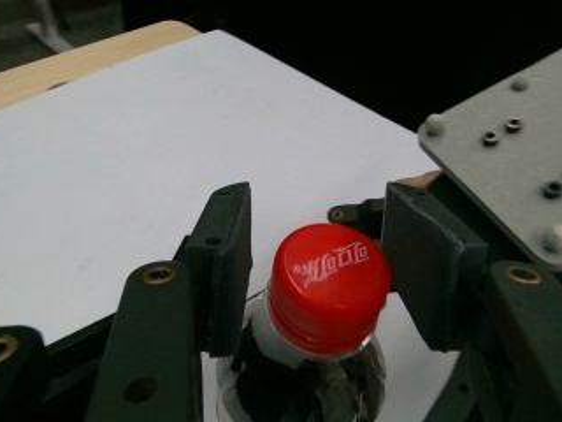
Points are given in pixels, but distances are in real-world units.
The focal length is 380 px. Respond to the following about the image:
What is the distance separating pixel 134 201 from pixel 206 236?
30.1 centimetres

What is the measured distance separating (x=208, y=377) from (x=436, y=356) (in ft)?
0.596

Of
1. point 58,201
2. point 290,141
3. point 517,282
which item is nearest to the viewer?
point 517,282

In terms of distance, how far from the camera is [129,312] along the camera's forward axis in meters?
0.063

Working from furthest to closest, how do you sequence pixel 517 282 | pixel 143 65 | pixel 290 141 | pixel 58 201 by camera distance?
pixel 143 65
pixel 290 141
pixel 58 201
pixel 517 282

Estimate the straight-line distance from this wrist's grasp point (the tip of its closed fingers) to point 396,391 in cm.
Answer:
22.4

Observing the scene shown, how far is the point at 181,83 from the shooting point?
1.614ft

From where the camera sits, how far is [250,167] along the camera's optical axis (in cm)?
41.1

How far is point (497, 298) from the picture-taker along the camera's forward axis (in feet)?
0.212

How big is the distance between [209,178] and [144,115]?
0.124 metres

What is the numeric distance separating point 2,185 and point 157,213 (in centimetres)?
14.0

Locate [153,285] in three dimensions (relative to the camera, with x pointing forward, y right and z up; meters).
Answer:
(0.070, -0.023, -0.014)

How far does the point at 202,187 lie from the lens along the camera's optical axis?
382mm

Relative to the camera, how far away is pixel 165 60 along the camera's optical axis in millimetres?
522

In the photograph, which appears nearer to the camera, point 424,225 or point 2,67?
point 424,225

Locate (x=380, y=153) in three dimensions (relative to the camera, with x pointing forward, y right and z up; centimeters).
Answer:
(46.3, 12.1, 7.0)

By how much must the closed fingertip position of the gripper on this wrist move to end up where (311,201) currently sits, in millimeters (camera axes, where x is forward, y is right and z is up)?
(280, 19, 18)

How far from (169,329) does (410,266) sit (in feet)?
0.194

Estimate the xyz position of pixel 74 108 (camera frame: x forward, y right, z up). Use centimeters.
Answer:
(43.0, -23.1, 11.5)

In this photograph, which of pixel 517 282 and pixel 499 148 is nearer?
pixel 517 282

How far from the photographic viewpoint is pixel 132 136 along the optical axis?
16.36 inches

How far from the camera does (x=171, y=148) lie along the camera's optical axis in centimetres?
41.1

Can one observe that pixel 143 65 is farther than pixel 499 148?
Yes

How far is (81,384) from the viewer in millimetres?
66

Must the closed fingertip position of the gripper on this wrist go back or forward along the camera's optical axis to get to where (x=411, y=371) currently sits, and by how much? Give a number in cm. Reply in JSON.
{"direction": "forward", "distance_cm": 18.1}

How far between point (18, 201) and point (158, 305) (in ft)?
1.144

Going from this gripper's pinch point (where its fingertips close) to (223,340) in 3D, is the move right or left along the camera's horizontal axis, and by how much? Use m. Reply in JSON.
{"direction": "left", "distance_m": 0.025}
